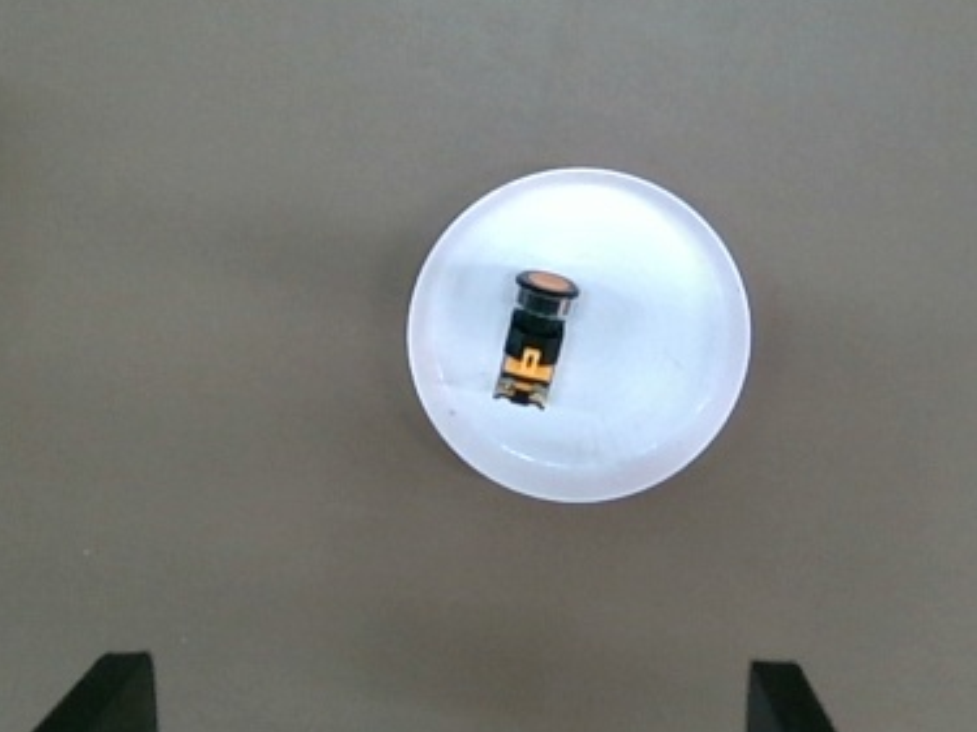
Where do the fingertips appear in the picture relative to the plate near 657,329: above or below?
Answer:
below
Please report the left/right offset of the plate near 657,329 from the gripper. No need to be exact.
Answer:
9 cm right
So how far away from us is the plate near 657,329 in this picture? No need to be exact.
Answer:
56 cm
